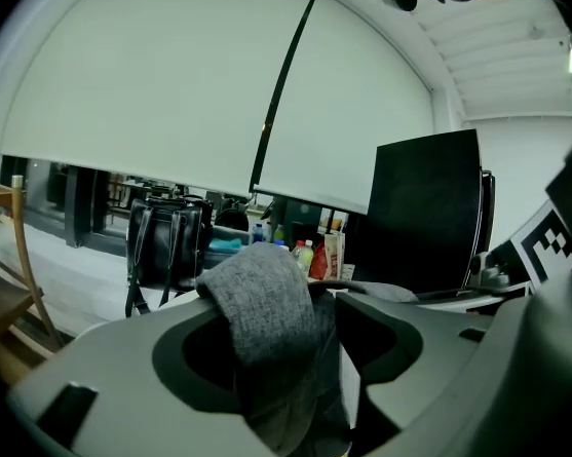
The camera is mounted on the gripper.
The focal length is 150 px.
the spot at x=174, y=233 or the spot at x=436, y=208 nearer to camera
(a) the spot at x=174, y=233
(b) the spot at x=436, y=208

b

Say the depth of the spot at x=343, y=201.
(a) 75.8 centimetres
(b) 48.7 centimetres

a

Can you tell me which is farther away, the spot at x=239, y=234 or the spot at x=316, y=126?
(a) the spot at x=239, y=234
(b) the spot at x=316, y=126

a

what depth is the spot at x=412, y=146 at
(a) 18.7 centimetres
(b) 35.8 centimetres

b

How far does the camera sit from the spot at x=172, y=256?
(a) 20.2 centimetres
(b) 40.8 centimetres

b

